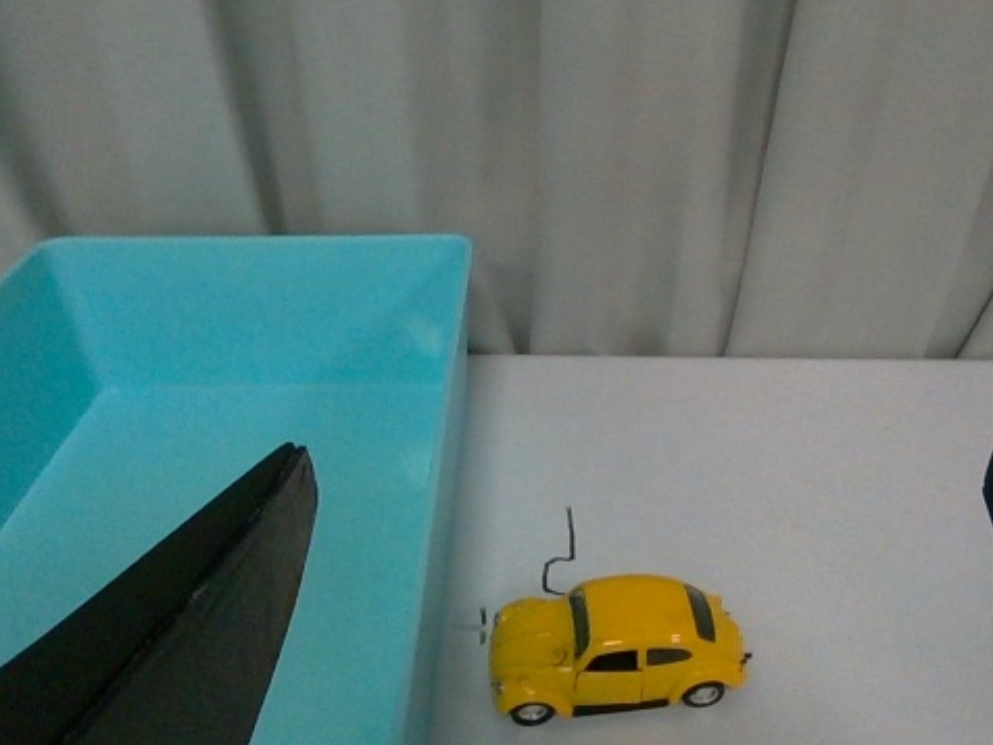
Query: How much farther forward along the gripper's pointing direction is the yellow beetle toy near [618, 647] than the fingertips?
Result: It's 0.129 m.
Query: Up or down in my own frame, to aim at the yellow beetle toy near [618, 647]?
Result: It has to go down to point at the yellow beetle toy near [618, 647].
